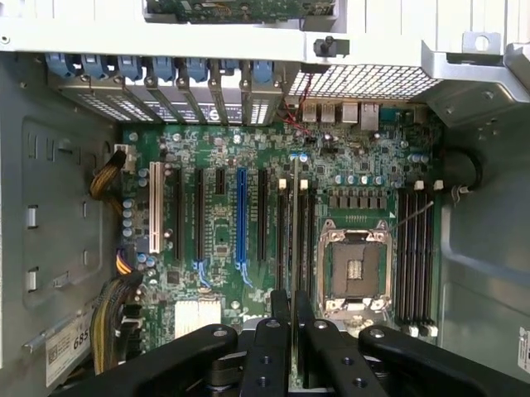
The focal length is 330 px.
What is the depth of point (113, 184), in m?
0.307
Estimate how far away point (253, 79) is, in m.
0.210
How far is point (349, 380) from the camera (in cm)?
7.5
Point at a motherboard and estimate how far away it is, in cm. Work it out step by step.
Position in the image: (240, 212)
Endpoints: (122, 238), (438, 216)
Size in the image = √((438 - 122)² + (238 - 216)²) = 317 px
Physical size ≈ 32.1 cm
Distance from the camera = focal length × physical size / size in the image = 330 × 32.1 / 317 = 33.4 cm
